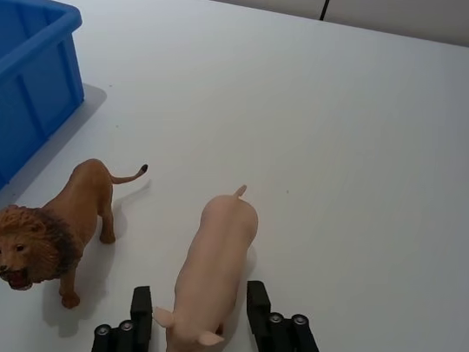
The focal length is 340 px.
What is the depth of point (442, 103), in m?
0.301
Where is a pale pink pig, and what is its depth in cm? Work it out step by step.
Position in the image: (211, 274)
Endpoints: (181, 270), (237, 290)
Apparent size = sqrt((237 - 181)**2 + (290 - 270)**2) = 59 px
Real size ~ 2.9 cm
Depth = focal length * real size / apparent size = 340 * 2.9 / 59 = 16.7 cm
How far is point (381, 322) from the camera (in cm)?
18.0
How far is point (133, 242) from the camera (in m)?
0.206
